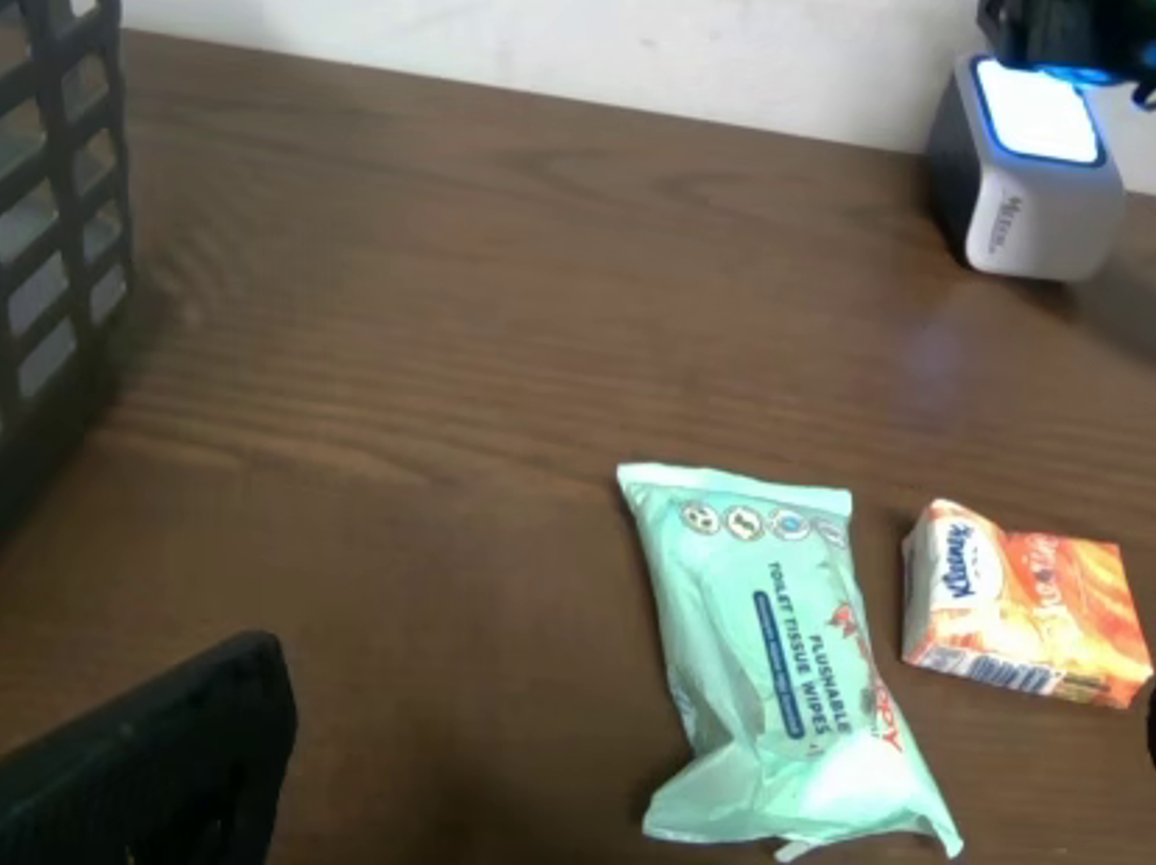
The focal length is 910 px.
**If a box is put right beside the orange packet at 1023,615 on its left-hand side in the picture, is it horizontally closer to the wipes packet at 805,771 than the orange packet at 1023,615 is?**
yes

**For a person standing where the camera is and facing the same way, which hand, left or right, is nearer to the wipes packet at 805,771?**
right

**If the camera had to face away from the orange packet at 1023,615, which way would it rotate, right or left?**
left

